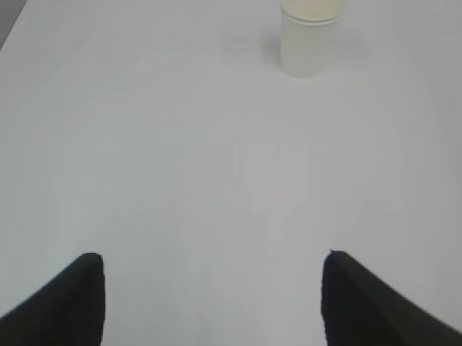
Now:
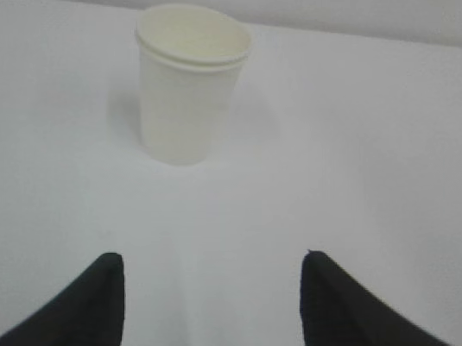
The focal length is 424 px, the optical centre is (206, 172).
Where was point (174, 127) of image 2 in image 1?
[299, 56]
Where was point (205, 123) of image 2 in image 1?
[318, 53]
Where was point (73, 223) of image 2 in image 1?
[247, 108]
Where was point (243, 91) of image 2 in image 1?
[349, 29]
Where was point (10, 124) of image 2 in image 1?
[210, 59]
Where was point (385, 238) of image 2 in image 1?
[427, 119]
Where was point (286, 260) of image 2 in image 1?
[360, 128]
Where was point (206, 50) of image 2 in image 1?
[321, 9]
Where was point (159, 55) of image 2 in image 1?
[293, 18]
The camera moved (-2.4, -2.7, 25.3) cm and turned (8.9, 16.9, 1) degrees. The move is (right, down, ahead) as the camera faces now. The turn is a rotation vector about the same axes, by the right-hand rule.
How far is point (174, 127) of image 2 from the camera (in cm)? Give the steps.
Match in image 1: (299, 56)
Lens distortion: small
Without the rotation = (299, 56) rotated by (-8.9, -16.9, -1) degrees = (170, 126)
Shift in x = 170 - 174 = -4 px, too small to triangulate
Depth by eye ≈ 28.0 cm
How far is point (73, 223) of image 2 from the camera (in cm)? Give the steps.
Match in image 1: (247, 108)
Lens distortion: small
Without the rotation = (247, 108) rotated by (-8.9, -16.9, -1) degrees = (120, 175)
Shift in y = 175 - 223 = -48 px
Pixels from centre = 175 - 172 = 3 px
Depth = (focal length * move down - pixels from centre * move ahead) / shift = (424 * (-2.7) - 3 * 25.3) / (-48) = (-1144.8 - 75.9) / (-48) = -1220.7 / (-48) = 25.4 cm
